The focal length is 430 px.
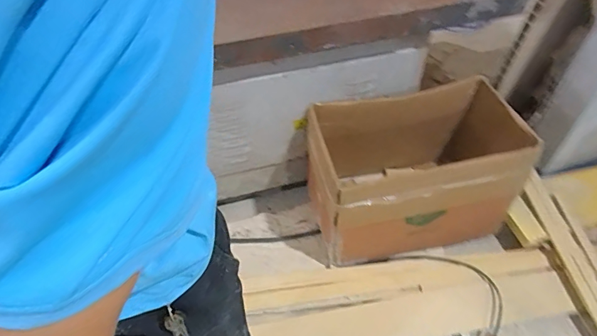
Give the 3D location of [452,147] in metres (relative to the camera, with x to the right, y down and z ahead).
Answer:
(0.573, -0.076, 1.587)

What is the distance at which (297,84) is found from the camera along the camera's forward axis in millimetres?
1259

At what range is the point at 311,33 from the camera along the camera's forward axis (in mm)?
1092

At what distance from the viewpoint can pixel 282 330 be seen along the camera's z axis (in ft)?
4.313

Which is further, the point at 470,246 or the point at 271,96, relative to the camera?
the point at 470,246

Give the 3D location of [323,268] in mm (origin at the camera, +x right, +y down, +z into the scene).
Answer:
(83, 335, 1421)

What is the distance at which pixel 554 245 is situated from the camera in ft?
4.523

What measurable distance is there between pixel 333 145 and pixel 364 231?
312 millimetres

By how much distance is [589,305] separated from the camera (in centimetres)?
128.4

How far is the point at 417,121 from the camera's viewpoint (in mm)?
1500

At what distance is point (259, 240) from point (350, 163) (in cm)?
42.2

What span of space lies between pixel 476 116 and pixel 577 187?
1.444 ft

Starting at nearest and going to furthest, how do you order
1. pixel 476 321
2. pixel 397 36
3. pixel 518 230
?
pixel 397 36, pixel 476 321, pixel 518 230

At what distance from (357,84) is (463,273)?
68.3 centimetres

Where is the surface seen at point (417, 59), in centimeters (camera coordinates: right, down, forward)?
(36.5, -33.0, 130.2)

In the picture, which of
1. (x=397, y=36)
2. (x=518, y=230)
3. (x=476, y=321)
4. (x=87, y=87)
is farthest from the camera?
(x=518, y=230)

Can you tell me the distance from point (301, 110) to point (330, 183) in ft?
0.971

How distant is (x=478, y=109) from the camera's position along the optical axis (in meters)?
1.432

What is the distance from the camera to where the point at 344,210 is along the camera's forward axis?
1.162 meters

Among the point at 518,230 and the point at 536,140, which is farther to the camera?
the point at 518,230

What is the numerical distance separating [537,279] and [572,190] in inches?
13.65

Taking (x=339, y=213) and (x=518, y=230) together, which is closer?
(x=339, y=213)

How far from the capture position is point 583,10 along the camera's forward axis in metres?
1.223
